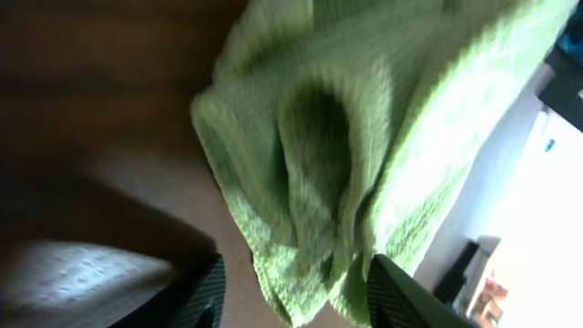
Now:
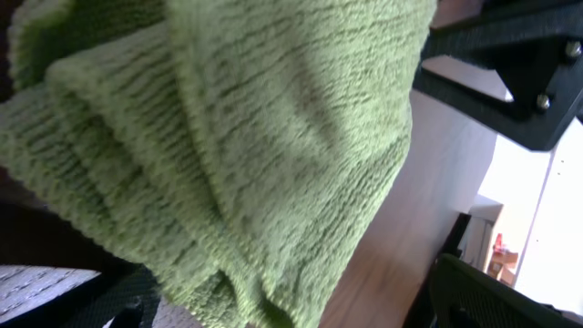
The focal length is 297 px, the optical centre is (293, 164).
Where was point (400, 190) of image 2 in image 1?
hidden
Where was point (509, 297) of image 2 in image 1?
on the gripper
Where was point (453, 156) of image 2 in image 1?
[477, 184]
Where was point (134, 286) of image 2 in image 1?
on the gripper
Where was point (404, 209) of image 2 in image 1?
hidden
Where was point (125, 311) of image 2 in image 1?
on the gripper
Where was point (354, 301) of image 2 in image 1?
hidden
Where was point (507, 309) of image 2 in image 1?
on the gripper
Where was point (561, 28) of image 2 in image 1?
out of view
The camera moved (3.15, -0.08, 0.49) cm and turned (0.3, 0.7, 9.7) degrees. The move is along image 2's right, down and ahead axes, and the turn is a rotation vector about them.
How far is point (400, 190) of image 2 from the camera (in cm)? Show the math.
Same point in image 1: hidden, so can't triangulate
Depth by eye ≈ 26.9 cm
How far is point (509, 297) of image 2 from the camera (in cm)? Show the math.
Same point in image 1: it moves with the camera, so can't triangulate
Depth by eye ≈ 6.5 cm
